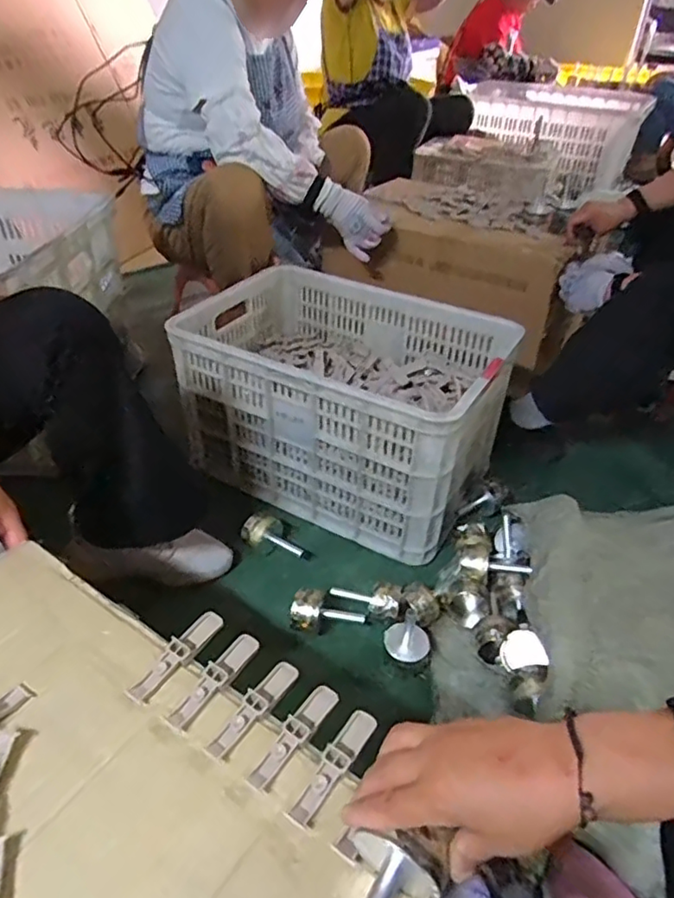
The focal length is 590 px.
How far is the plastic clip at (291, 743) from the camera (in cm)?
46.9
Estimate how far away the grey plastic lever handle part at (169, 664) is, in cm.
51.8
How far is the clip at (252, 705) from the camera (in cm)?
48.5
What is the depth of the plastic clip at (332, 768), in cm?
44.9
